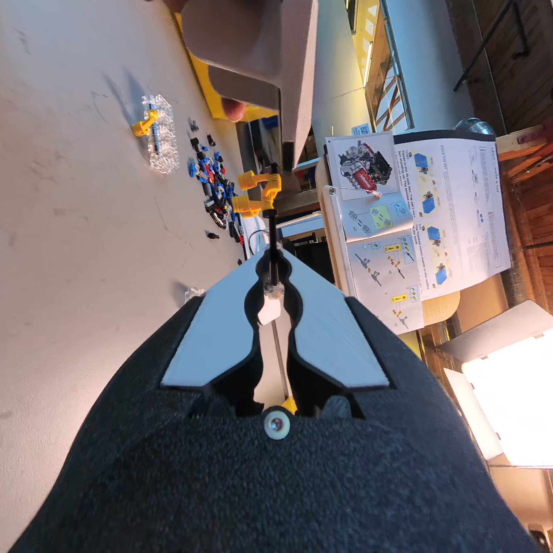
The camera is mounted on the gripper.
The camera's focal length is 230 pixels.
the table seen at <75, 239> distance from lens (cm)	13.6
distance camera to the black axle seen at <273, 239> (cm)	14.1
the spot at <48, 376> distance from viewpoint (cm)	11.2
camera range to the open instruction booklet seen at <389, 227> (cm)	39.4
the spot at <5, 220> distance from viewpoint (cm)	10.8
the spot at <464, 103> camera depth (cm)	340.0
